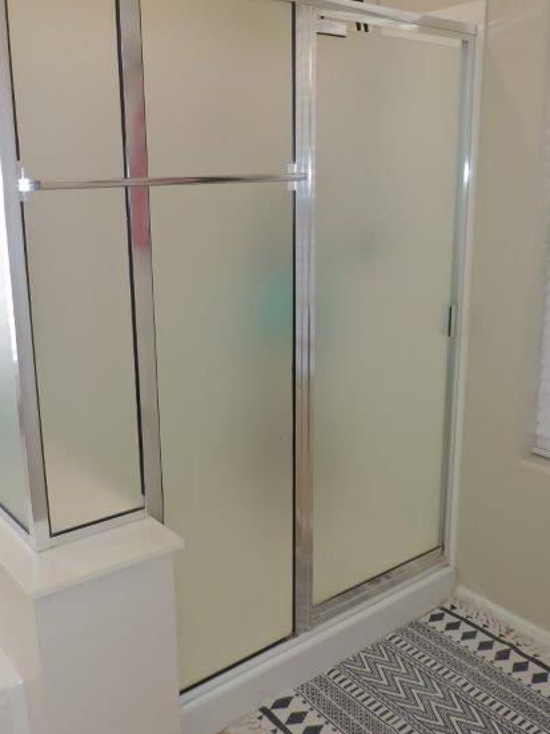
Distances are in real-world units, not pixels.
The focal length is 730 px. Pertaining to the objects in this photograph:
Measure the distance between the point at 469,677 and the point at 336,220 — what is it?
1.35 metres

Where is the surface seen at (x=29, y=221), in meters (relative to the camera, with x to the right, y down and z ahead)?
(-0.46, -0.27, 1.36)

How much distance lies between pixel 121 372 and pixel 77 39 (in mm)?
663

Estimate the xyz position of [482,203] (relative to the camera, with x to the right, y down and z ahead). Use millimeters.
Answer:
(623, -492, 2194)

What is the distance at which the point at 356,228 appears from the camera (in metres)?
1.97

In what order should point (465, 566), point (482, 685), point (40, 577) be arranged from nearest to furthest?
point (40, 577), point (482, 685), point (465, 566)

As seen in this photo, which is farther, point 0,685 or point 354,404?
point 354,404

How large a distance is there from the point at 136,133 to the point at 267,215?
39 centimetres

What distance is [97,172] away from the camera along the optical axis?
1.43 m

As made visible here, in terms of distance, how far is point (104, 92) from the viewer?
1.41 metres

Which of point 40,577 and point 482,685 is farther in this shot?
point 482,685

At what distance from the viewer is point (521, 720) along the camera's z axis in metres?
1.97

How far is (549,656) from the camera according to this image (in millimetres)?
2217

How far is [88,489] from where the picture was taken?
1.57 m

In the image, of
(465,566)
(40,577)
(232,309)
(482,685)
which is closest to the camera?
(40,577)

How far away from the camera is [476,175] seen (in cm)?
220

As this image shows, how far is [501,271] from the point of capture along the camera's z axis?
7.16ft

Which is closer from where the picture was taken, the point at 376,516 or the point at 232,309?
the point at 232,309

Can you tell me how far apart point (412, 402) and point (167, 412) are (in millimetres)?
903

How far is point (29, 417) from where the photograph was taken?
1.44m

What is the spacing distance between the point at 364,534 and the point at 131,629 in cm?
87

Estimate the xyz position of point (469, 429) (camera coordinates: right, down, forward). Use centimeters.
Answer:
(62, 20, 236)

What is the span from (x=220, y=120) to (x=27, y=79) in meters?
0.45
